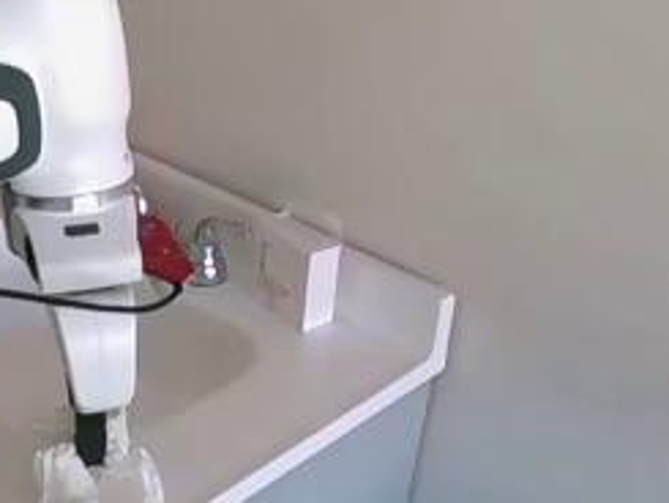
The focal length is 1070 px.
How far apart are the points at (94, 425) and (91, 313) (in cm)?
13.9
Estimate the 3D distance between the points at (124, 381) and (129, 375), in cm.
0.5
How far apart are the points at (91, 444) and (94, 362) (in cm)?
13.4
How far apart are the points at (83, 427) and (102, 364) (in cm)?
11.7
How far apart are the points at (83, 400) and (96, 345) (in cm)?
3.8
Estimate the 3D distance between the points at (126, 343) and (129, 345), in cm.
0.3
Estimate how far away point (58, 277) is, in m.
0.638
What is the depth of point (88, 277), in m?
0.641
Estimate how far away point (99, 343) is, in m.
0.653
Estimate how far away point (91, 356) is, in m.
0.655
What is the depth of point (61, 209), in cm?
66.4
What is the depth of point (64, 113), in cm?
63.5
